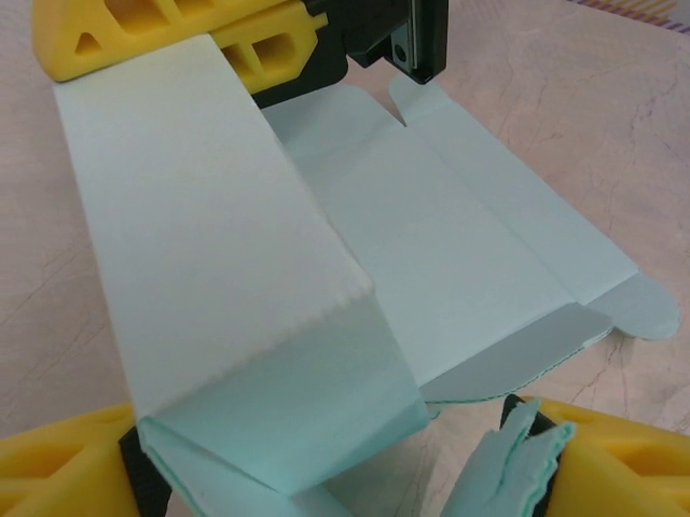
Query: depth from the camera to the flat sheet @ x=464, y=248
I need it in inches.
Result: Somewhere near 8 inches.
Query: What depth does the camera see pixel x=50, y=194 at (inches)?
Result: Its depth is about 8 inches.
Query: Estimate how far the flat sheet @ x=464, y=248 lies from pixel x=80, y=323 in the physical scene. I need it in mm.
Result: 177 millimeters
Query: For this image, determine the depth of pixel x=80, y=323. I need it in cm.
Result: Approximately 17 centimeters.
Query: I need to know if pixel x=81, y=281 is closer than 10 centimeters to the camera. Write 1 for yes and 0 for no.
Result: 0
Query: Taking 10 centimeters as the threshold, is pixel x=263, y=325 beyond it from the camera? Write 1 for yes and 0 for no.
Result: 0
